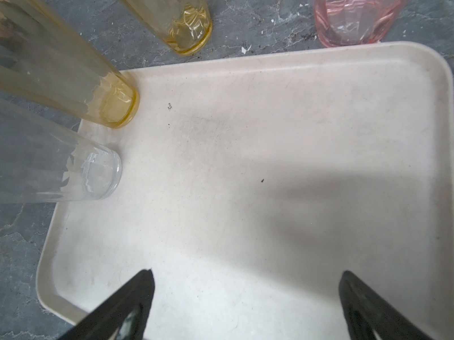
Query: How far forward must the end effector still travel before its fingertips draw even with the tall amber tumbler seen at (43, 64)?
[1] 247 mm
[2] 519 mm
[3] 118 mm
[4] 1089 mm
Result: 3
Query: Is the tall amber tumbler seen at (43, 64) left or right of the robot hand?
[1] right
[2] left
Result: 2
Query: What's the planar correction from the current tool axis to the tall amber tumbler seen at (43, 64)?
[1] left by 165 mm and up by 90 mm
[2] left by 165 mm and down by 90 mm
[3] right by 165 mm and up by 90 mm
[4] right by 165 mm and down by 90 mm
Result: 1
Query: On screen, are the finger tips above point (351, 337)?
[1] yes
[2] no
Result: 1
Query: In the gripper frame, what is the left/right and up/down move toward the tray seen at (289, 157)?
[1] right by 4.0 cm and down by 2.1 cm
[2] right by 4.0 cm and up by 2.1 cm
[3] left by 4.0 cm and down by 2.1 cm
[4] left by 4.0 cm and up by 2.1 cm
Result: 2
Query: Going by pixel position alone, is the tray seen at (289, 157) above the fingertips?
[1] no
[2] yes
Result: 2
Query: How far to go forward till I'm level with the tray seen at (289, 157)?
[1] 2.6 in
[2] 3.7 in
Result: 2
